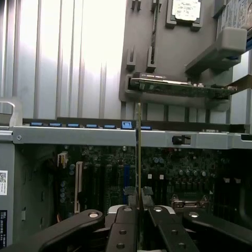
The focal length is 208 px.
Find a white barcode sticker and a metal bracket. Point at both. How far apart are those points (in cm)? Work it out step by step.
White barcode sticker: at (1, 182), depth: about 21.4 cm
Metal bracket: at (248, 82), depth: about 27.7 cm
Difference in the image plane: about 31.7 cm
Depth difference = 27.7 - 21.4 = 6.3 cm
Distance = sqrt(difference in the image plane^2 + depth difference^2) = sqrt(31.7^2 + 6.3^2) = 32.3 cm
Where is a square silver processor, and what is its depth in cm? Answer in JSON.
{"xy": [186, 9], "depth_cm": 36.2}
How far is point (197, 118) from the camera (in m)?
0.393
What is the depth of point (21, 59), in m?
0.372
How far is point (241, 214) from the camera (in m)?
0.374
